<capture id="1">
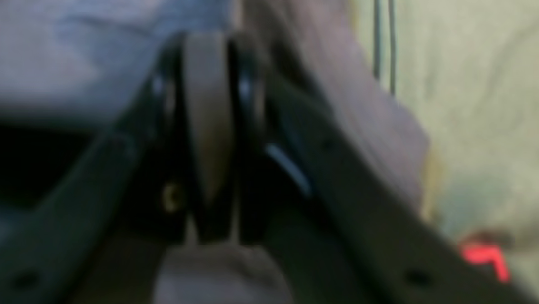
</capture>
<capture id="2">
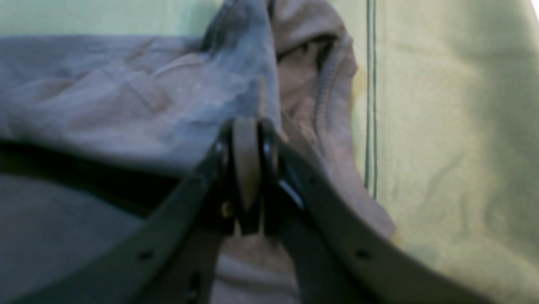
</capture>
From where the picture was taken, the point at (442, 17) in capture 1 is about 22 centimetres away.
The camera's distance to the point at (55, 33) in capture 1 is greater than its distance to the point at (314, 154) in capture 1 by 9 centimetres.
